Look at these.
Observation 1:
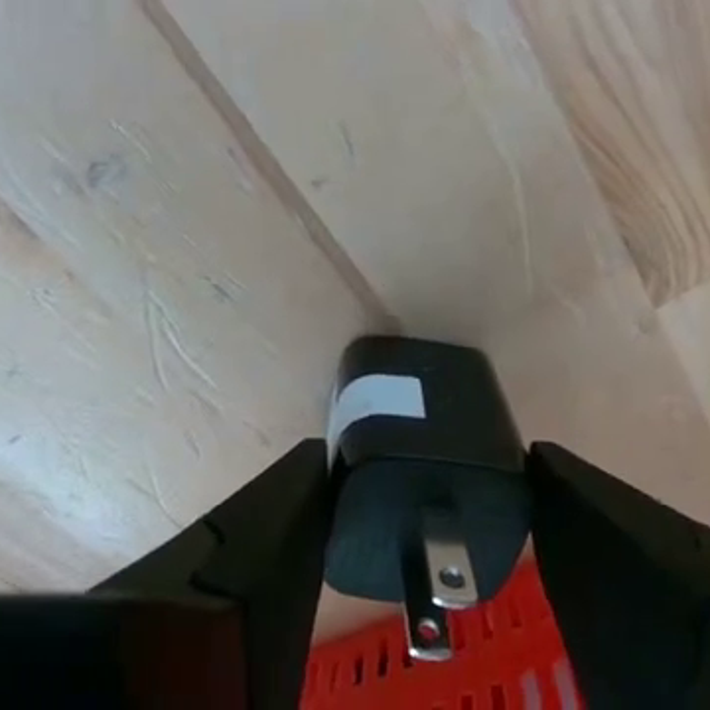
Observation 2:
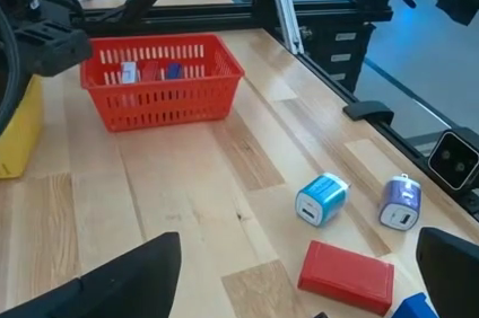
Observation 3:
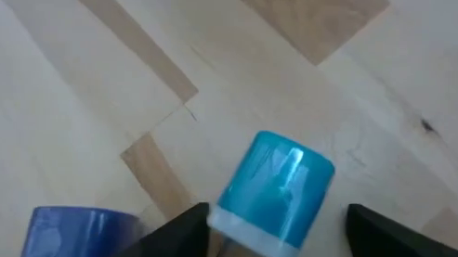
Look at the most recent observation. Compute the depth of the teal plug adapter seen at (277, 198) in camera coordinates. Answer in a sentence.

From the look of it, the teal plug adapter seen at (277, 198) is 3.1 inches from the camera.

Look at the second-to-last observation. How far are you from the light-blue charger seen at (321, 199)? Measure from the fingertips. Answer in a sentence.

The separation between the fingertips and the light-blue charger seen at (321, 199) measures 7.1 inches.

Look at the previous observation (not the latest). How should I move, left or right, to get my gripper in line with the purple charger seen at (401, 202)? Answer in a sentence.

The lateral correction needed for the purple charger seen at (401, 202) is to the right.

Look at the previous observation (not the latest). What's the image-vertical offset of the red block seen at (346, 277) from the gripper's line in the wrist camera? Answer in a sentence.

From the hand camera's perspective, the red block seen at (346, 277) is offset from the gripper centerline by 3.6 inches down.

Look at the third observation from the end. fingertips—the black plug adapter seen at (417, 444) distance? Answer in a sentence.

Measured from the fingertips, the black plug adapter seen at (417, 444) is 0.6 inches away.

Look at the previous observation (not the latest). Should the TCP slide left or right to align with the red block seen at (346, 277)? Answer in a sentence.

Relative to the gripper, the red block seen at (346, 277) is on the right.

